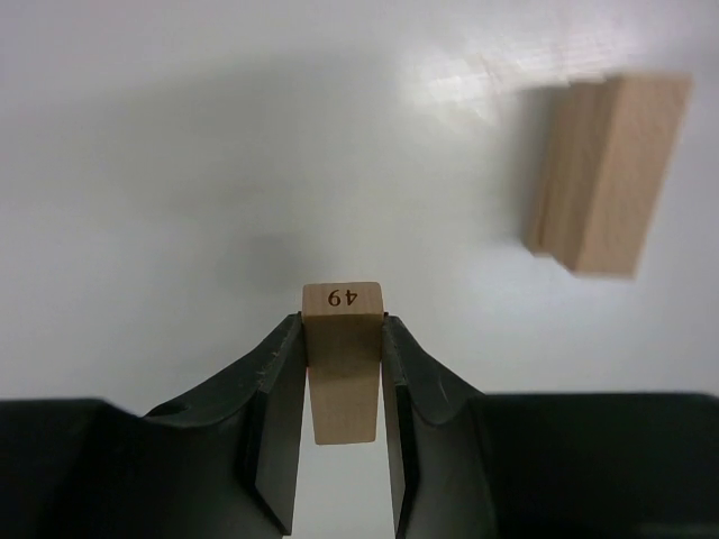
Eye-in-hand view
The surface at column 322, row 93 appears at a camera distance of 0.20 m.
Of the surface at column 346, row 430 and the surface at column 335, row 453, the one in front from the camera's view is the surface at column 346, row 430.
In this photo, of the surface at column 461, row 200 and the surface at column 484, row 374, the one closer to the camera is the surface at column 461, row 200.
When the surface at column 452, row 247 and the surface at column 630, row 144 are compared by distance to the camera, the closer is the surface at column 630, row 144.
